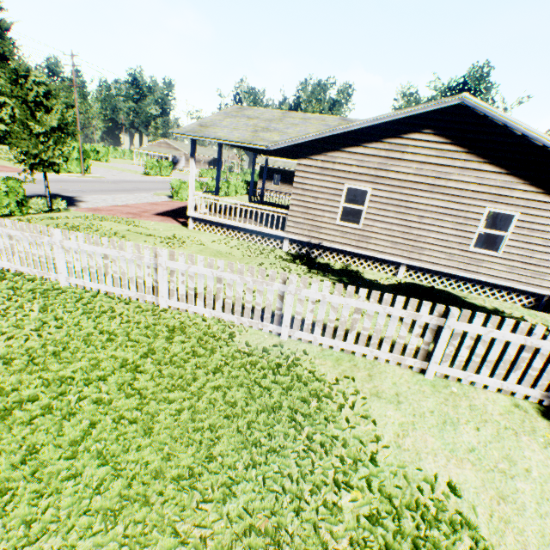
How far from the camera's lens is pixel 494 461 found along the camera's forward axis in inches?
126

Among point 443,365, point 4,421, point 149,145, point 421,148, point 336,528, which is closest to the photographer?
point 336,528

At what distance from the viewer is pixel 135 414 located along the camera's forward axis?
3045 millimetres

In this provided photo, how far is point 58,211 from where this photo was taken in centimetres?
1555

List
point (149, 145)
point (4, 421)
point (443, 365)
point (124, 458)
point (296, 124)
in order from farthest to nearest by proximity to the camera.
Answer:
point (149, 145), point (296, 124), point (443, 365), point (4, 421), point (124, 458)

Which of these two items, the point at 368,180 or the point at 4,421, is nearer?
the point at 4,421

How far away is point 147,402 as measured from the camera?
3.21 m

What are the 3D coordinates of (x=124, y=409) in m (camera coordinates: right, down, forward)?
(-1.69, 1.51, 3.08)

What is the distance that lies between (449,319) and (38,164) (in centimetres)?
1791

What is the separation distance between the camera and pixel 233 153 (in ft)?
246

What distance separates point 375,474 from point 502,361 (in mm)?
2848

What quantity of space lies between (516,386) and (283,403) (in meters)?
3.60

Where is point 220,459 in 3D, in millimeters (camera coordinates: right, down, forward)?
(-546, 1845, 2752)

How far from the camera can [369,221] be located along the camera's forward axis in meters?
11.1

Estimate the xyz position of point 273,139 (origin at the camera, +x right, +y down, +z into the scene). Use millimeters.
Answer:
(-54, -5645, 11469)

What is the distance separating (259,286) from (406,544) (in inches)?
138

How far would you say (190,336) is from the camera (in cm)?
455

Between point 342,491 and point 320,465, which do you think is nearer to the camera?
point 342,491

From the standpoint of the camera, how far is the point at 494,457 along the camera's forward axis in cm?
324

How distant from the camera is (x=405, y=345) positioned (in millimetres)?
5312

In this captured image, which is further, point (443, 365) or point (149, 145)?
point (149, 145)

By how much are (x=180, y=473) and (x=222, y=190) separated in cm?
3275

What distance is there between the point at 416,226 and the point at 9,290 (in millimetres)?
12089
